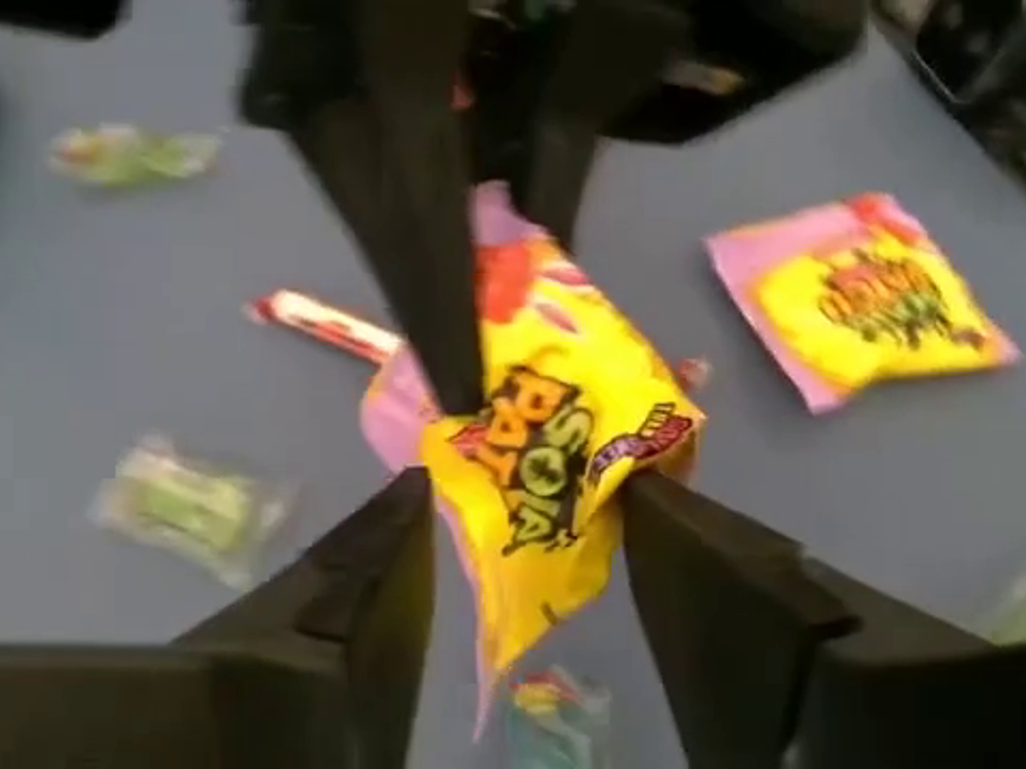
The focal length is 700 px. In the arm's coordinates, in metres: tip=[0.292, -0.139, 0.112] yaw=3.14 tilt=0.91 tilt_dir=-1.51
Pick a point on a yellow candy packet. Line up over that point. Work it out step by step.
Yellow candy packet: pixel (548, 462)
Spot straight below the gripper: (526, 544)
Offset right in the picture ≈ 0.004 m
Offset up in the picture ≈ 0.011 m
Picture right, in the arm's axes = (cos(yaw), sin(yaw)) = (cos(3.14), sin(3.14)) = (-1.000, 0.002)
Picture up, in the arm's axes = (-sin(yaw), cos(yaw)) = (-0.002, -1.000)
Move = offset right × picture right + offset up × picture up = 0.004 × (-1.000, 0.002) + 0.011 × (-0.002, -1.000) = (-0.004, -0.011) m
Target = tip + move = (0.292, -0.139) + (-0.004, -0.011) = (0.288, -0.150) m
Distance to move = √((-0.004)² + (-0.011)²) = 0.012 m
Lined up to begin with (within 0.02 m)? 0.012 < 0.02, so yes
